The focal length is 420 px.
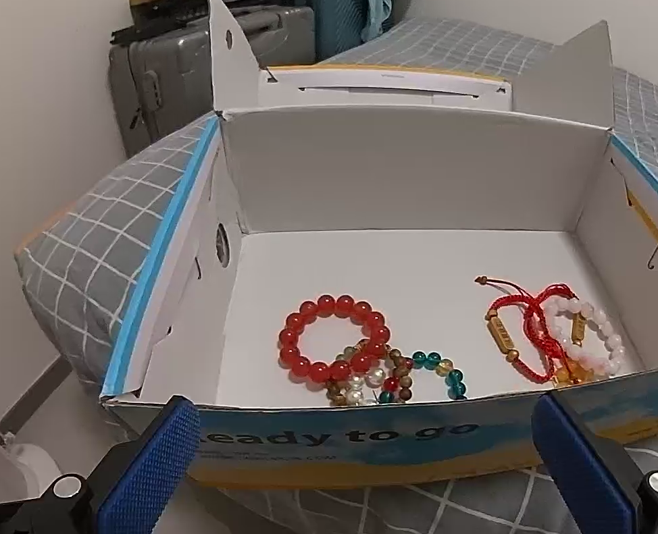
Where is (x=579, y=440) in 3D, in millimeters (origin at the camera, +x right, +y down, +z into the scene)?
(56, 39, 76)

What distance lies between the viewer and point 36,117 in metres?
0.64

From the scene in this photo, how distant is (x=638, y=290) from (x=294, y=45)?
0.88 meters

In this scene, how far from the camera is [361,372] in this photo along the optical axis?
0.26 metres

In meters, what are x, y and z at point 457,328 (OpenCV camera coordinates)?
(0.093, 0.044, 0.288)

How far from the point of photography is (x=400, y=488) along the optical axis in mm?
222

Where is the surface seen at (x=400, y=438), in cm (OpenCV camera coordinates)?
(2.8, 6.8, 15.3)

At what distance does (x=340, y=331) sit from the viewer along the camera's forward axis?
0.29m

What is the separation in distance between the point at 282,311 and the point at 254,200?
101mm

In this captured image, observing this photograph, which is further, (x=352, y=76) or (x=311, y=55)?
(x=311, y=55)

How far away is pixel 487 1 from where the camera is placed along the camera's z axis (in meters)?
1.07

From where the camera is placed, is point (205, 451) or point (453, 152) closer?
point (205, 451)

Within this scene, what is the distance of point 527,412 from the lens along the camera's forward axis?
14.2 centimetres

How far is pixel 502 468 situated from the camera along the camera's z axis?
20.3 centimetres

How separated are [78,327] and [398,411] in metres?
0.34

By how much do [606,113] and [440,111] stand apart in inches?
6.46

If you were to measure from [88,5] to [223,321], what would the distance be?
78.9 centimetres

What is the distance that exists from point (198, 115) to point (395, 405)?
722mm

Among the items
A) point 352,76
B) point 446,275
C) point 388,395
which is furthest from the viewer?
point 352,76

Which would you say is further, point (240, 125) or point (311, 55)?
point (311, 55)

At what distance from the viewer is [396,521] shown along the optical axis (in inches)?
8.67

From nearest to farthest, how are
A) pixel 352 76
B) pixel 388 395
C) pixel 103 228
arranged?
pixel 388 395, pixel 103 228, pixel 352 76

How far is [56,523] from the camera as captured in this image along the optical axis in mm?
53
